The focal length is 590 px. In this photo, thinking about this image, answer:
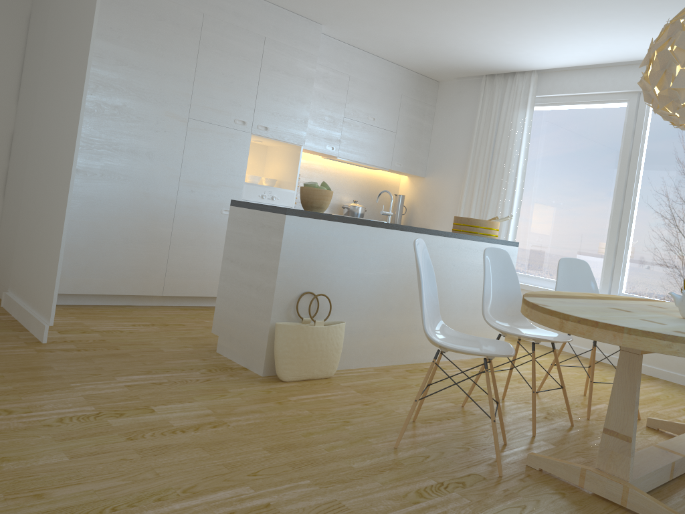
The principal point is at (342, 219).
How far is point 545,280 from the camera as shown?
19.3ft

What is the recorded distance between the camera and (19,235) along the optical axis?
13.0 feet

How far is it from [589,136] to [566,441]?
11.8ft

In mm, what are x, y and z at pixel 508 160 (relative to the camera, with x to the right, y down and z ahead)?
(1718, -609, 6145)

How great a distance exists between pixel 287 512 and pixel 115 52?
3.61 metres

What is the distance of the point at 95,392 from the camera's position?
2.67m

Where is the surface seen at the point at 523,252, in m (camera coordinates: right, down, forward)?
(1.87, 0.34, 6.10)

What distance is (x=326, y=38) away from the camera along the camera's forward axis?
5.87 meters

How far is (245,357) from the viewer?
3433 millimetres

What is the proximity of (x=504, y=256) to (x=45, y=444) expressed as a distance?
253cm

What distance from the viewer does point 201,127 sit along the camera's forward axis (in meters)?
4.86

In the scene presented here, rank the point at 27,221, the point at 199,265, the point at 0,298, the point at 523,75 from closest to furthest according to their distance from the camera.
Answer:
the point at 27,221 → the point at 0,298 → the point at 199,265 → the point at 523,75

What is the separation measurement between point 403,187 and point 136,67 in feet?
12.3

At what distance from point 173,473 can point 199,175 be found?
10.5ft

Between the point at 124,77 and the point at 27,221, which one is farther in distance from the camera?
the point at 124,77

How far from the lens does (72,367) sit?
117 inches

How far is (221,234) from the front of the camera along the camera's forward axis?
508 cm

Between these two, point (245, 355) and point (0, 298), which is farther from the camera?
point (0, 298)

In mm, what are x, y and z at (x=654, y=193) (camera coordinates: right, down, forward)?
(2750, -234, 5217)

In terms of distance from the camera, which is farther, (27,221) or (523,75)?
(523,75)

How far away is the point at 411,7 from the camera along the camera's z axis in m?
4.78

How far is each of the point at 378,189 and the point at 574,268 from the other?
11.2 ft

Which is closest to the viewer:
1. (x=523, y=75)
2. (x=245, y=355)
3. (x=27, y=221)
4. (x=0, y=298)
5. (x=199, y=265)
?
(x=245, y=355)
